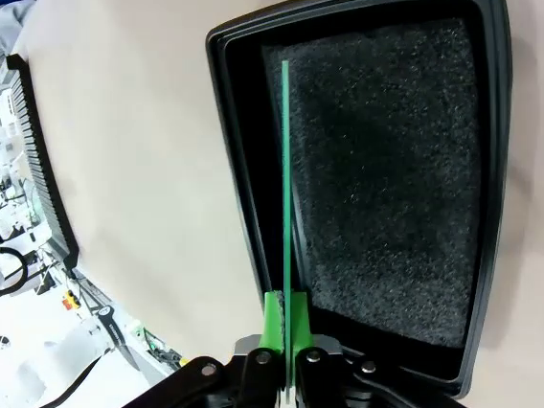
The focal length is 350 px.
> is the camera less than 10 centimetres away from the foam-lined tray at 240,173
No
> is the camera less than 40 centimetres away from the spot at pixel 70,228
No
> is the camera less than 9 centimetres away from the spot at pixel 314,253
No
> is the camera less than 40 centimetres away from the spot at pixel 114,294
No
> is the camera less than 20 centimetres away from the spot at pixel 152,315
No
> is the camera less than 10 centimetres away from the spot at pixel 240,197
No
